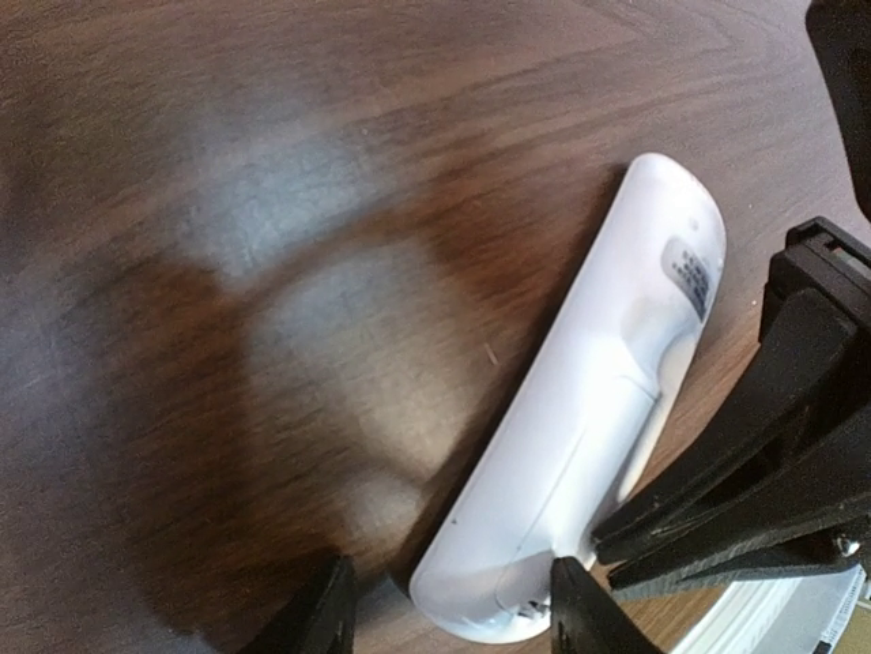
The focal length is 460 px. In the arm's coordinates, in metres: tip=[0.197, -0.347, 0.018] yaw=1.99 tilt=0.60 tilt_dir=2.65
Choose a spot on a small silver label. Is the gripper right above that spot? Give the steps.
Small silver label: pixel (685, 269)
Where the gripper would land: (452, 579)
Offset right in the picture ≈ 0.062 m
Offset up in the picture ≈ 0.071 m
Picture right, in the arm's axes = (cos(yaw), sin(yaw)) = (cos(1.99), sin(1.99)) = (-0.407, 0.913)
Picture up, in the arm's axes = (-sin(yaw), cos(yaw)) = (-0.913, -0.407)
Move = offset right * picture right + offset up * picture up = 0.062 * (-0.407, 0.913) + 0.071 * (-0.913, -0.407) = (-0.090, 0.028) m
Goal = tip + move = (0.197, -0.347) + (-0.090, 0.028) = (0.107, -0.319) m
Length of the move = sqrt((-0.090)^2 + 0.028^2) = 0.094 m
Lined up (within 0.02 m)? 0.094 >= 0.02, so no
